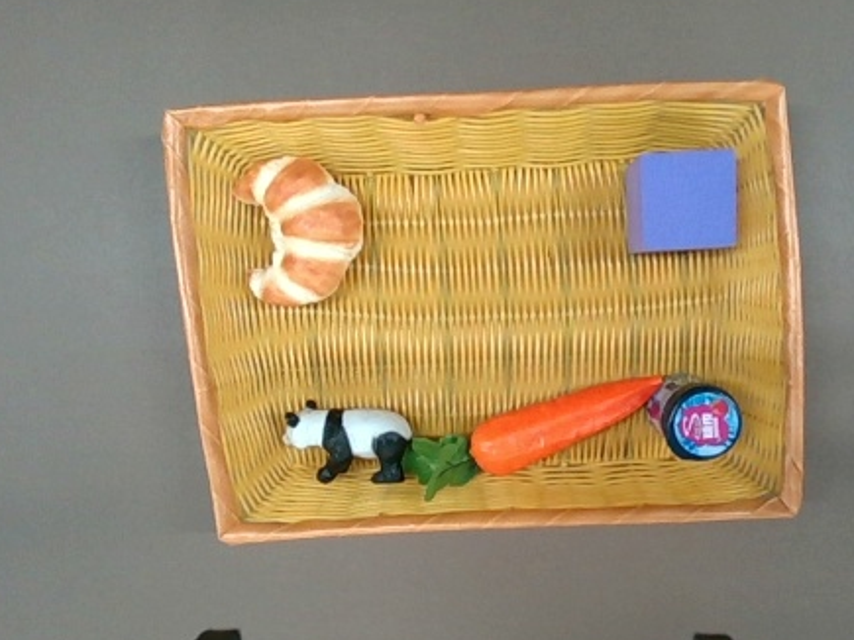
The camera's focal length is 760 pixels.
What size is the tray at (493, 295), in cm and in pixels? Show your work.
Physical size ≈ 39.7 cm
Edge pixels: (184, 326), (800, 296)
Size in the image = sqrt((800 - 184)^2 + (326 - 296)^2) = 617 px
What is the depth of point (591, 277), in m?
0.547
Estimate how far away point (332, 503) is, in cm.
52.6
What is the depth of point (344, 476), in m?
0.548
